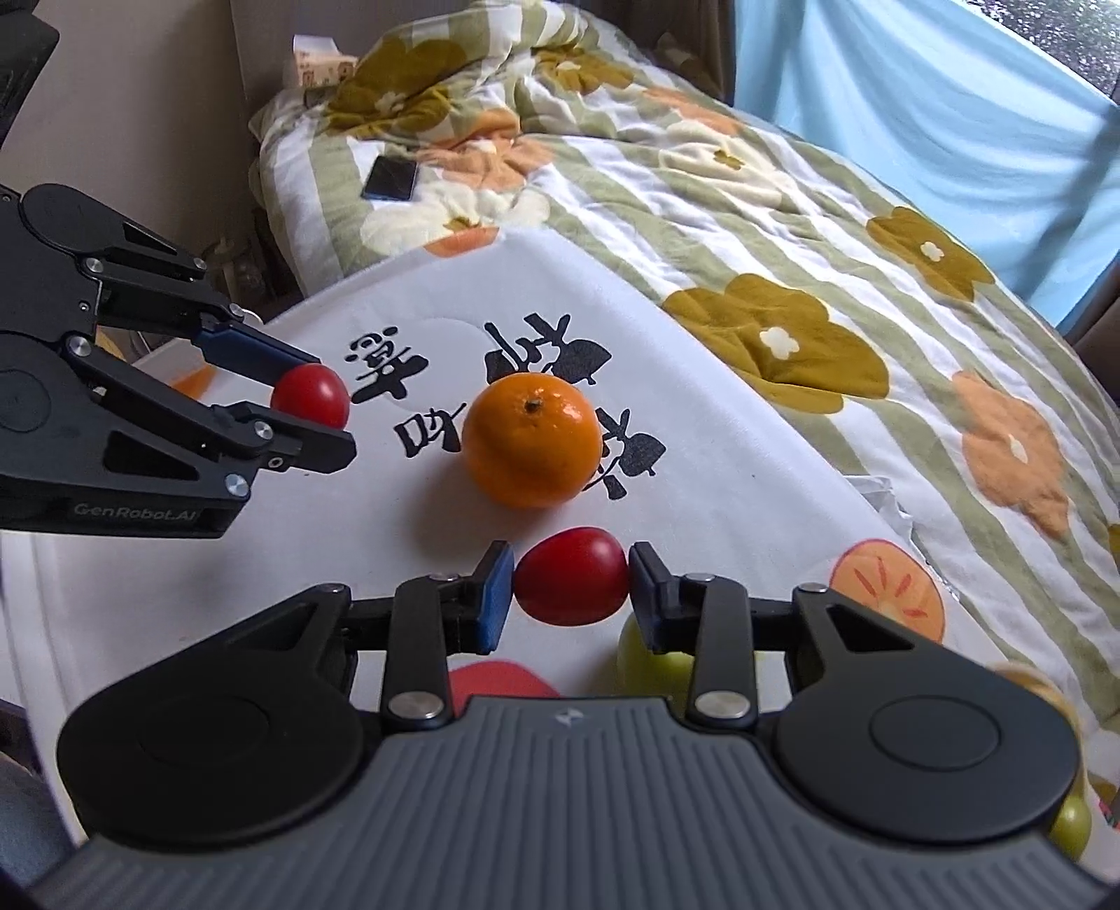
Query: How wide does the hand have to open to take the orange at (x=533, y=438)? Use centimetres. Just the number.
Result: 6.1
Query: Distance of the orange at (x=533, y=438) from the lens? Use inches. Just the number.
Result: 8.2
